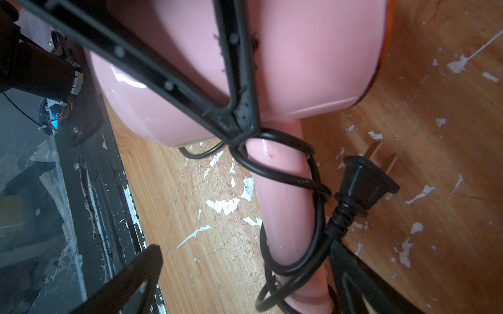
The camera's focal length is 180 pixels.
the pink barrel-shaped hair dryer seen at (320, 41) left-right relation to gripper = Right
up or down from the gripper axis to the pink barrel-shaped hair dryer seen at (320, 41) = Up
